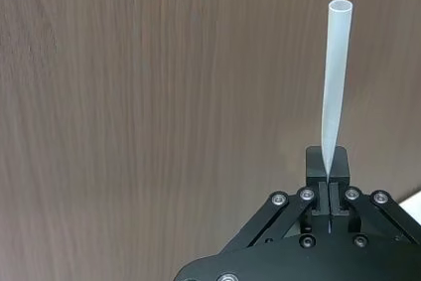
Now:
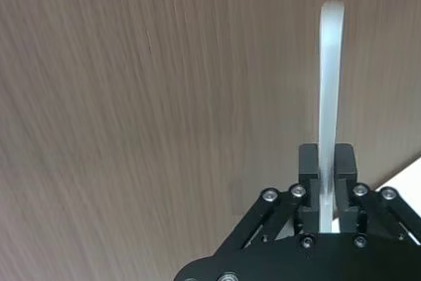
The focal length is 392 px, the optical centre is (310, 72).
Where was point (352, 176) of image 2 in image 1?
on the gripper
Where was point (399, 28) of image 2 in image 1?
[355, 106]
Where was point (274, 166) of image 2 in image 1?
[232, 218]
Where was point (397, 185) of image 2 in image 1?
hidden
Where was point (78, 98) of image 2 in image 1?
[79, 148]
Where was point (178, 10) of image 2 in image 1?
[170, 84]
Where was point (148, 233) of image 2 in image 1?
[112, 269]
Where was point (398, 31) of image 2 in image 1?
[354, 109]
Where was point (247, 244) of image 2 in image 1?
on the gripper
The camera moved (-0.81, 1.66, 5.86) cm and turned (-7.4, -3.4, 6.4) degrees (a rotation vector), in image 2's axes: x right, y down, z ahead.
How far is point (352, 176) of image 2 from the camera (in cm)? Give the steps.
Match in image 1: it moves with the camera, so can't triangulate
Depth ≈ 16.8 cm
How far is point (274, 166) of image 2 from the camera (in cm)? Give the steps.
Match in image 1: (232, 218)
Lens distortion: small
Corrected for the turn = (232, 218) rotated by (7.4, 3.4, -6.4) degrees = (272, 168)
Disparity in x = 272 - 274 = -2 px, too small to triangulate
Depth ≈ 31.8 cm
